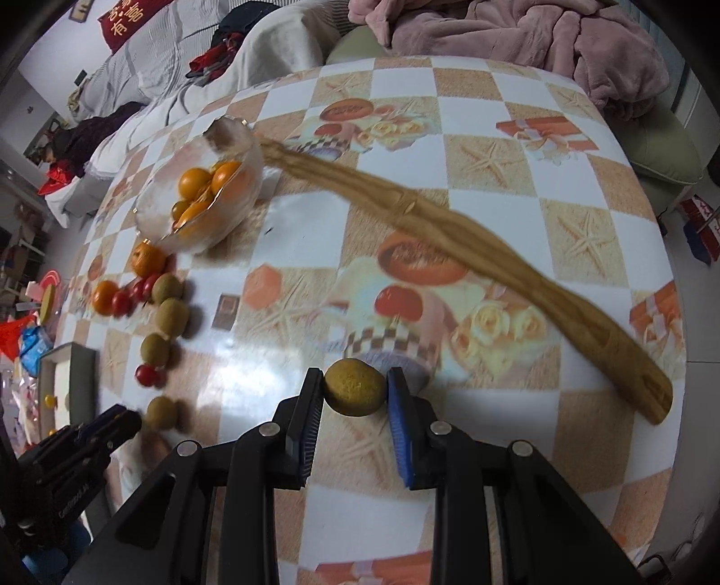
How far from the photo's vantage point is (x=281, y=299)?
16.8 cm

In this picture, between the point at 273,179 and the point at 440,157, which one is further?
the point at 273,179

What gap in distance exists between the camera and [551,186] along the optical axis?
0.484 feet

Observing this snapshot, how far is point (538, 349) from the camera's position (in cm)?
12.4

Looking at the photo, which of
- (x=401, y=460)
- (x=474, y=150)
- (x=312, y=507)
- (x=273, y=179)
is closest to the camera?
(x=401, y=460)

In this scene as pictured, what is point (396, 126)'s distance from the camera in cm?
19.6

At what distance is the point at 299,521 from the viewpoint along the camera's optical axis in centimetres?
12.3

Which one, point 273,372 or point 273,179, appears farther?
point 273,179

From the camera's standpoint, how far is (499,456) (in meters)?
0.068

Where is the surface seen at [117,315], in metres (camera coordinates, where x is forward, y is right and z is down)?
(0.215, -0.251, 0.009)

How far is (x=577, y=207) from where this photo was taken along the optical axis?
0.138 metres

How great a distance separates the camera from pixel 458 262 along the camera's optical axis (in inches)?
5.87

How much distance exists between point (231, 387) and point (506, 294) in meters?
0.173

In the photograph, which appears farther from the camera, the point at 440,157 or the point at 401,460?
the point at 440,157

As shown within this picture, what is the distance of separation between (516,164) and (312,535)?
28.2 cm

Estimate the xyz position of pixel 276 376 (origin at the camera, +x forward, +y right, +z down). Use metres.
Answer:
(0.154, -0.045, 0.041)

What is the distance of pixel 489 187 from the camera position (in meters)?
0.160

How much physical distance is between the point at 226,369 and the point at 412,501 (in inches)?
5.39

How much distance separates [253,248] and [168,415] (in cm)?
13.5

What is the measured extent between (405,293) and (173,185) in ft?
0.776

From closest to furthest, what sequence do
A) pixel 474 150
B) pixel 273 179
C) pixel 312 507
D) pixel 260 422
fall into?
pixel 312 507
pixel 260 422
pixel 474 150
pixel 273 179

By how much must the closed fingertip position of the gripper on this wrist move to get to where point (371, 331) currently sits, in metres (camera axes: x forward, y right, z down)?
(0.020, 0.008, -0.023)

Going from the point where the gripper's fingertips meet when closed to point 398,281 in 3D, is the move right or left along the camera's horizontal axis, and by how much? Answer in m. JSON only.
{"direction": "right", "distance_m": 0.024}

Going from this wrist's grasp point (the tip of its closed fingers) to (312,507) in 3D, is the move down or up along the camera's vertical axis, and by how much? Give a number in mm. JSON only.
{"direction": "down", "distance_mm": 75}

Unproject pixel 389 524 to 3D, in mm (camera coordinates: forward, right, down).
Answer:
(113, 19, 115)

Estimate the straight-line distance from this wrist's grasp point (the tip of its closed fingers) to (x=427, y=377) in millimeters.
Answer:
37

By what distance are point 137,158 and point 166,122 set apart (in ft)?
1.889
